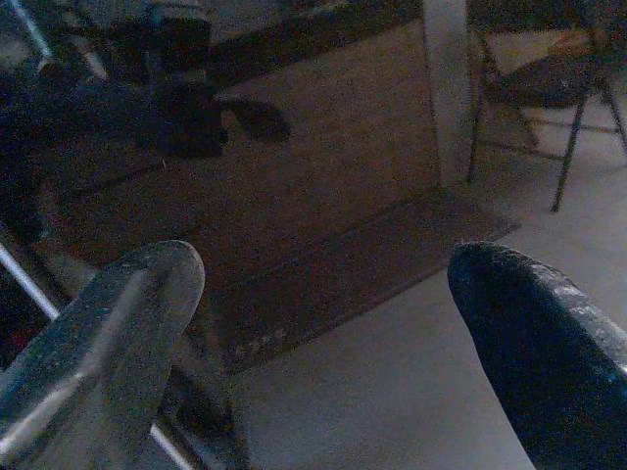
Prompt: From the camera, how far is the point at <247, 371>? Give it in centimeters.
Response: ~88.1 centimeters

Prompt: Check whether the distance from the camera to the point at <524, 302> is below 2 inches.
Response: no

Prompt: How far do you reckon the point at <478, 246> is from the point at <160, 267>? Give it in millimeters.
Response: ~73 millimeters

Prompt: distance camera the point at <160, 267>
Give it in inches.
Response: ~3.2 inches

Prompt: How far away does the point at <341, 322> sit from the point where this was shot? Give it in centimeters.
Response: ~91.3 centimeters

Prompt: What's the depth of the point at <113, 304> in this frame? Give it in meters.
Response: ~0.069 meters

